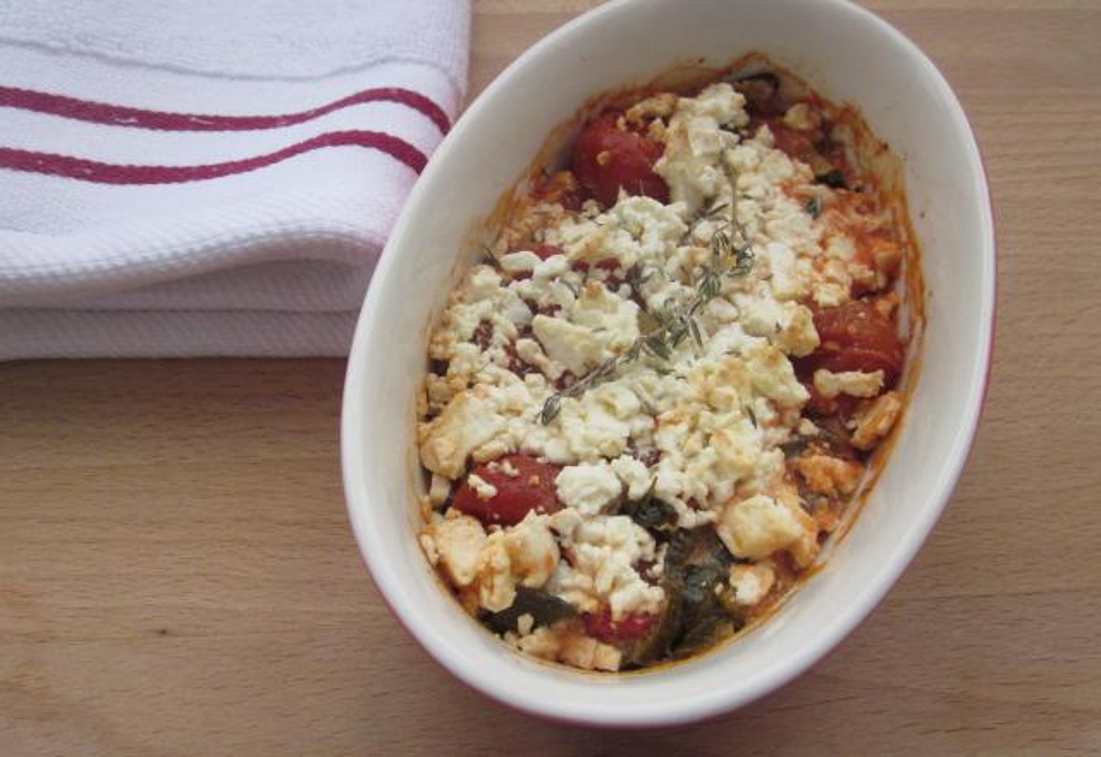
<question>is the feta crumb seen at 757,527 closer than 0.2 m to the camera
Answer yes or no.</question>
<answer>no</answer>
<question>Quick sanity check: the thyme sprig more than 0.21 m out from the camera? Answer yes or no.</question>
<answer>yes</answer>
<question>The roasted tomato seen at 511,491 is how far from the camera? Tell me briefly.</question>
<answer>0.371 m, roughly.</answer>
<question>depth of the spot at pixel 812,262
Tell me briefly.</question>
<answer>Maybe 0.403 m.</answer>
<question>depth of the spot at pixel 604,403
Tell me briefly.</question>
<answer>Somewhere near 0.381 m.</answer>
